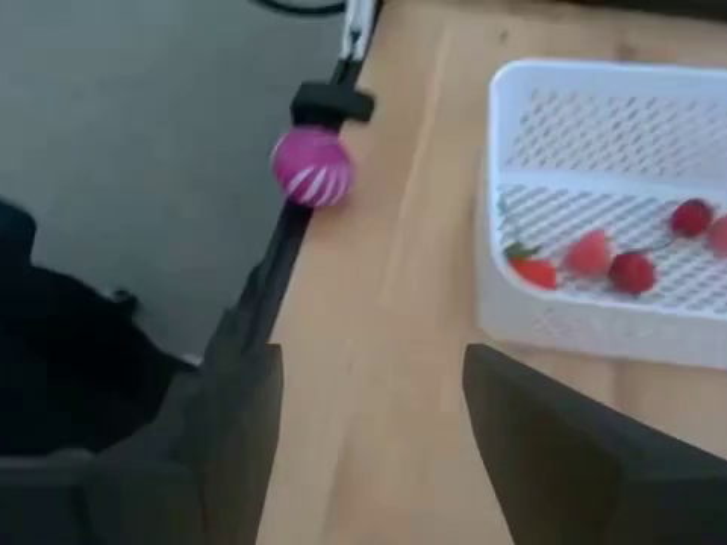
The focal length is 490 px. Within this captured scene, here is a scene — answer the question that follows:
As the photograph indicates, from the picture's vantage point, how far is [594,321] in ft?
0.768

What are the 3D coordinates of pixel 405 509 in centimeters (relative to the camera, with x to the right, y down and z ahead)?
(2.1, 12.0, 24.9)

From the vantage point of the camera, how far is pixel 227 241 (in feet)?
4.156

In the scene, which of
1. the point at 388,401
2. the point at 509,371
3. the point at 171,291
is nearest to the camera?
the point at 509,371

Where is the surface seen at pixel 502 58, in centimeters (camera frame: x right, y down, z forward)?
(11.3, -17.5, 40.7)

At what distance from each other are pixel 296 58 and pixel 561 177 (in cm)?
143.1

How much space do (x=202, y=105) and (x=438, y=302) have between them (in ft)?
4.614

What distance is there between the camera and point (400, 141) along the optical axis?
364 mm

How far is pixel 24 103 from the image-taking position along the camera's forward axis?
149.4 centimetres

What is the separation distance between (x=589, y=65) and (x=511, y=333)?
15.6cm

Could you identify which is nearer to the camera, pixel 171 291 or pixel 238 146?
pixel 171 291

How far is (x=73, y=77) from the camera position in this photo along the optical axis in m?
1.547

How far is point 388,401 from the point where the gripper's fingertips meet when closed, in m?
0.174

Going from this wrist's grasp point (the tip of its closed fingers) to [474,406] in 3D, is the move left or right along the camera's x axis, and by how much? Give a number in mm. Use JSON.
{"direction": "right", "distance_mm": 18}

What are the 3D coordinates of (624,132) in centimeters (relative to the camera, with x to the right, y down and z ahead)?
(16.0, -8.6, 31.0)

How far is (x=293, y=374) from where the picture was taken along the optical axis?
28.1 cm

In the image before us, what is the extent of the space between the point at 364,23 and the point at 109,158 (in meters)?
1.248

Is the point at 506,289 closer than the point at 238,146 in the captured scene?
Yes

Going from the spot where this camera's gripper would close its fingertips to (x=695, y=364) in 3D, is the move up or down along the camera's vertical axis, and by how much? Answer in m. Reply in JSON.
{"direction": "down", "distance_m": 0.030}

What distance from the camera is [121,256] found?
124.6cm

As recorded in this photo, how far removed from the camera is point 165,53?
5.229 feet

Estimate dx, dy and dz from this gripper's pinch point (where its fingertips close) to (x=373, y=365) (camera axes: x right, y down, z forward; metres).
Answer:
(0.001, 0.035, 0.175)

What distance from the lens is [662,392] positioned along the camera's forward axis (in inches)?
11.02

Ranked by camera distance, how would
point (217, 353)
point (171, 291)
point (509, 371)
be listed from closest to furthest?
point (509, 371), point (217, 353), point (171, 291)

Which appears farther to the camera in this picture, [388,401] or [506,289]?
[388,401]

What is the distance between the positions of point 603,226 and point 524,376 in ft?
0.900

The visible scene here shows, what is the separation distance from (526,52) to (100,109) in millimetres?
1470
